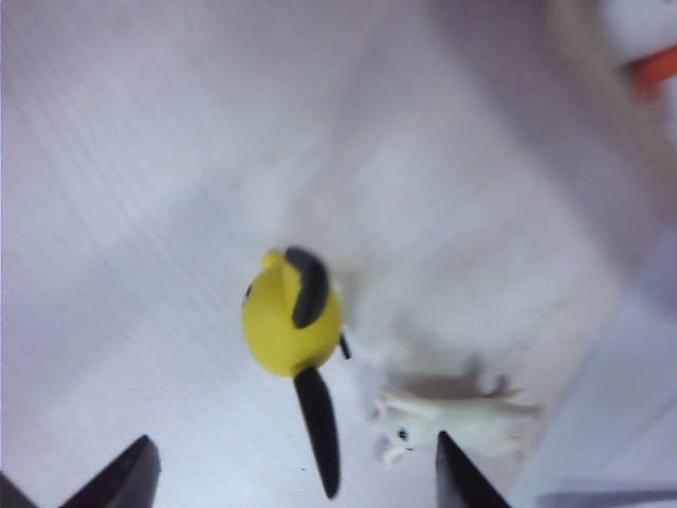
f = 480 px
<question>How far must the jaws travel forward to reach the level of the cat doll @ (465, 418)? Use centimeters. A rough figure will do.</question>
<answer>about 6 cm</answer>
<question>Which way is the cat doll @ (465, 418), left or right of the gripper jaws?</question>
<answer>right</answer>
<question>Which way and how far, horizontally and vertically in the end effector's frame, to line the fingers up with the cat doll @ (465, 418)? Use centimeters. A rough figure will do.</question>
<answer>right 5 cm and down 7 cm</answer>
